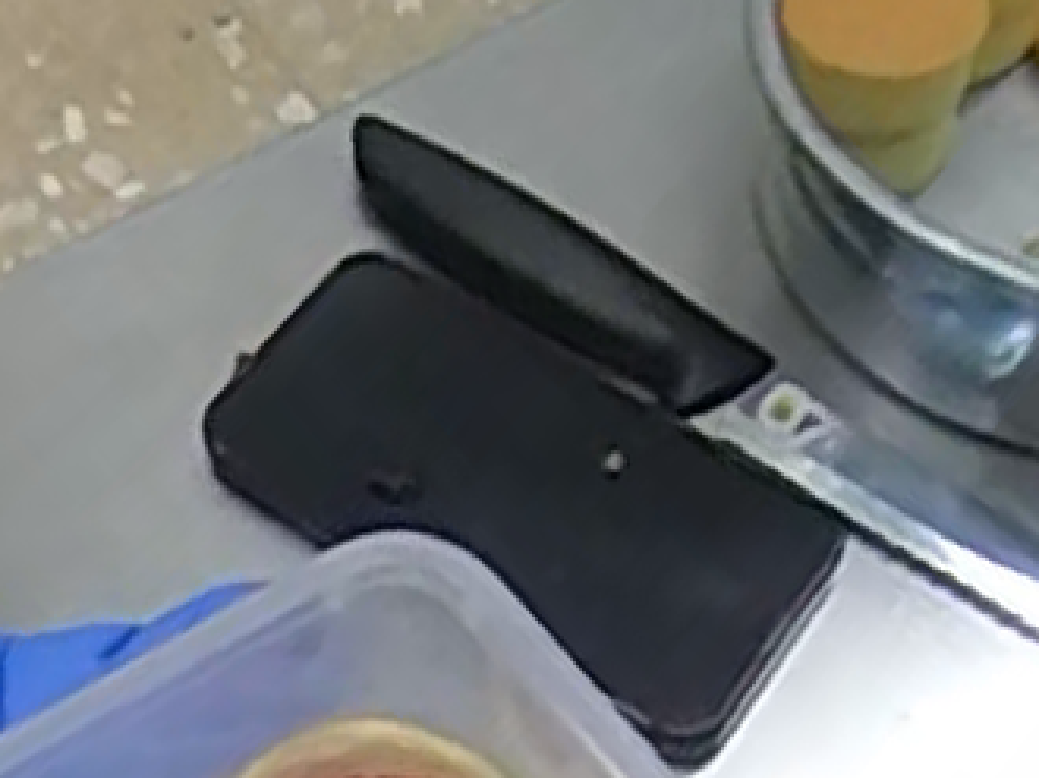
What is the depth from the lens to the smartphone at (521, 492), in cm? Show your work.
Edges: (265, 337), (785, 654)
Real span parallel to the image plane: about 14.8 cm
Span in the image = sqrt((785 - 265)^2 + (654 - 337)^2) = 609 px
Focal length: about 2140 px
Depth = focal length * real span / span in the image = 2140 * 14.8 / 609 = 52.0 cm
